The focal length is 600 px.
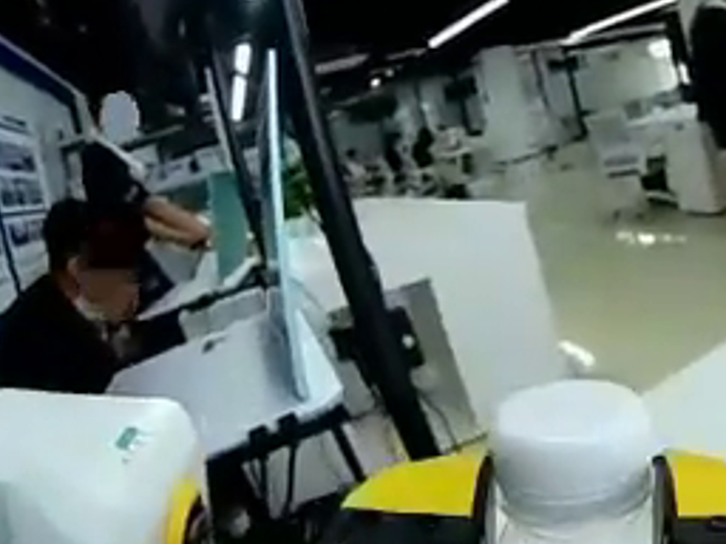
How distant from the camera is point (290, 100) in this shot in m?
0.551

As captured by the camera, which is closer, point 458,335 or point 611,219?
point 458,335

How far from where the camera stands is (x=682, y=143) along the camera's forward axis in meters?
3.547

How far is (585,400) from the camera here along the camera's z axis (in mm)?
111

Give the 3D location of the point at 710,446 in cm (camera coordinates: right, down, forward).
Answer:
(27.6, 15.6, 42.7)

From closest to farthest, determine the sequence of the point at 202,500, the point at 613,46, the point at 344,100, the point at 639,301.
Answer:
the point at 202,500 → the point at 639,301 → the point at 613,46 → the point at 344,100

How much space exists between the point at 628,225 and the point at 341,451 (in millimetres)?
3284

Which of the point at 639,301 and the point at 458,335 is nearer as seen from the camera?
the point at 458,335

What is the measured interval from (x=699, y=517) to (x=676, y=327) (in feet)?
8.413

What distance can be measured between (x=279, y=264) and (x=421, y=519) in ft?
1.080

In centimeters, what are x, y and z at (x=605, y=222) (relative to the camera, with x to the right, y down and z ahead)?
(185.4, -37.1, 433.4)

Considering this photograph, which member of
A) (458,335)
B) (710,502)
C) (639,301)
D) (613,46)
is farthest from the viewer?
(613,46)

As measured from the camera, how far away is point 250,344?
63.9cm

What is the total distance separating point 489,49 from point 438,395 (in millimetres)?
3685

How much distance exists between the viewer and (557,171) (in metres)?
4.591

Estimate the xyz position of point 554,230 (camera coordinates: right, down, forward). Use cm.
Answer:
(149.2, -31.7, 452.0)

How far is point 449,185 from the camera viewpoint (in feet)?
15.761

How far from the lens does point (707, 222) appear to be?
3508 mm

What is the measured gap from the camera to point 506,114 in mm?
4743

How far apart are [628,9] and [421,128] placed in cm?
211.2

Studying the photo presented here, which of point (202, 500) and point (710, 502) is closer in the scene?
point (710, 502)

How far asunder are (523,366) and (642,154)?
2.827 meters

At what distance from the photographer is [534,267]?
6.416ft
